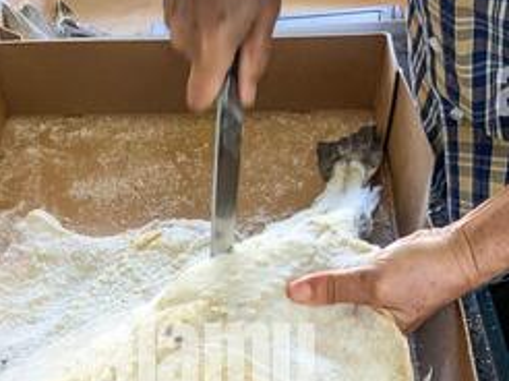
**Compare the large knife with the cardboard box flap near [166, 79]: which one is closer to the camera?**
The large knife

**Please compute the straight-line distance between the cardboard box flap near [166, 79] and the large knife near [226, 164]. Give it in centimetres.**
36.5 centimetres

